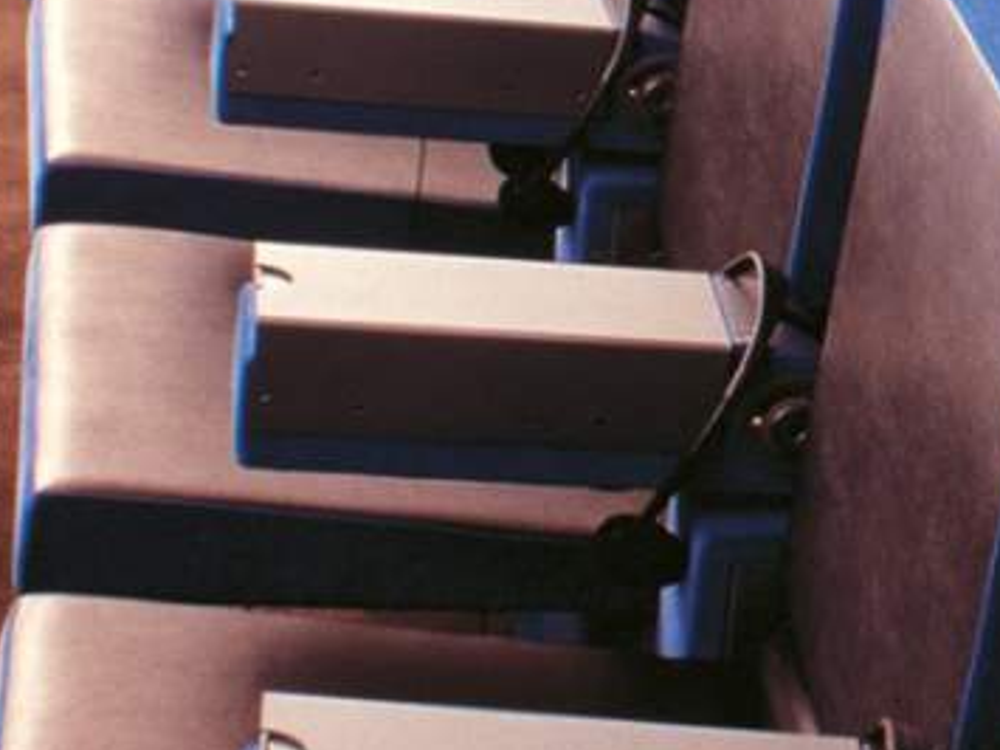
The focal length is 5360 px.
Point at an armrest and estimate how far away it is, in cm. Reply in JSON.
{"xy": [477, 353], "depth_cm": 343.0}
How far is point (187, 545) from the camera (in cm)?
354.9
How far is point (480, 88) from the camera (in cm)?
396.8
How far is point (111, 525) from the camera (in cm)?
353.2
